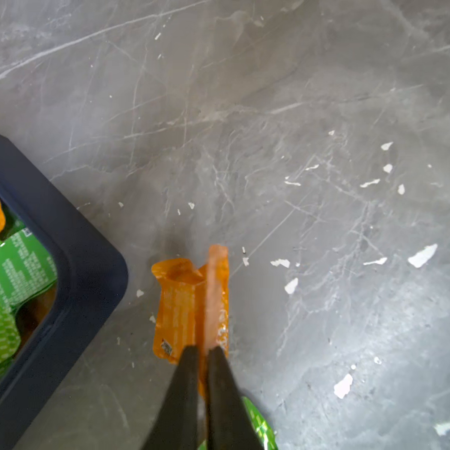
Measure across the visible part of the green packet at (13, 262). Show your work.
True size ≈ 3.4 cm
Opposite edges: (1, 245), (38, 294)
Apparent size = √((38 − 1)² + (294 − 245)²) = 61 px
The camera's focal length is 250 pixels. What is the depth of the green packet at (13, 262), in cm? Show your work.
Distance = focal length × true size ÷ apparent size = 250 × 3.4 ÷ 61 = 13.9 cm
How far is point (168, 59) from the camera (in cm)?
19.5
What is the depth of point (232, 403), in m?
0.07
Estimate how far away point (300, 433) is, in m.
0.14
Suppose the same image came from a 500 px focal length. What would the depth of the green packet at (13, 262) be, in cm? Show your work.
Distance = focal length × true size ÷ apparent size = 500 × 3.4 ÷ 61 = 27.9 cm
